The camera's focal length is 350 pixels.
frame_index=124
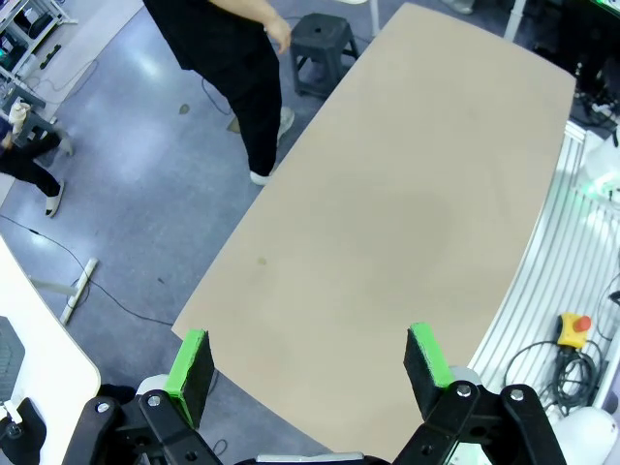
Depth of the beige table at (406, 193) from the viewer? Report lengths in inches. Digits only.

30.1

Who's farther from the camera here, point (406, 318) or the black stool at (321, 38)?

black stool at (321, 38)

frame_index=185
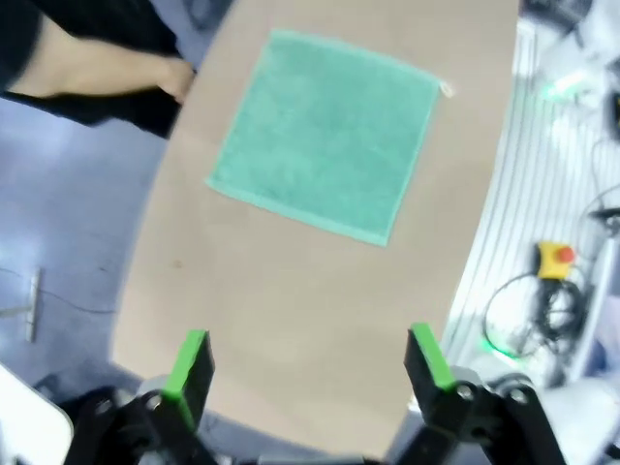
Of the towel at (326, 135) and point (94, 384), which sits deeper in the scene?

point (94, 384)

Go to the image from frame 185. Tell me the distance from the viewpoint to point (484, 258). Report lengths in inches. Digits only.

28.2

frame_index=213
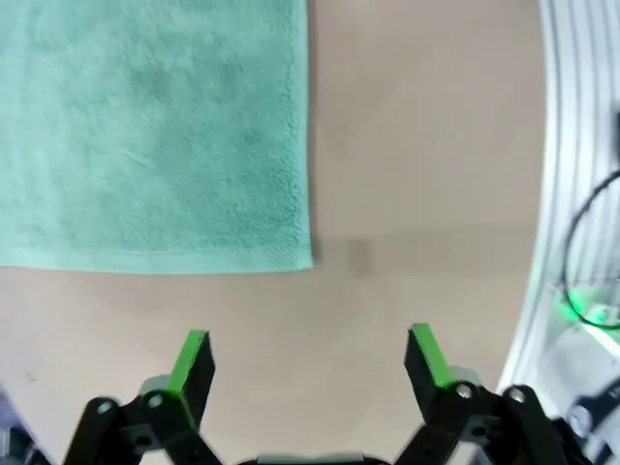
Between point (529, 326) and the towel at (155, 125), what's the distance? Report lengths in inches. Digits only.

17.9

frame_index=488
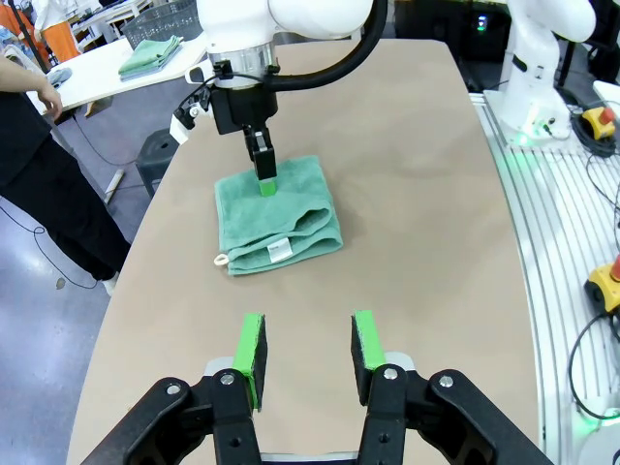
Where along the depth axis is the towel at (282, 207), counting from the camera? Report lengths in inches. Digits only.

19.4

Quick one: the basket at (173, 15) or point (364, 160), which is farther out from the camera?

basket at (173, 15)

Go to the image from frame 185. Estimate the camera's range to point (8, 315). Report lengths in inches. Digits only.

54.6

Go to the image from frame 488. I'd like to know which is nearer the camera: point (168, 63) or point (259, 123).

point (259, 123)

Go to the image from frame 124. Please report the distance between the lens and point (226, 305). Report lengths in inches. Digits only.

30.2

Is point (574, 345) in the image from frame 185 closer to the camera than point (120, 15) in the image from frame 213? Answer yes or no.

no

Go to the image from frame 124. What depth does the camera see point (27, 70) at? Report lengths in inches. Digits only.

119.4

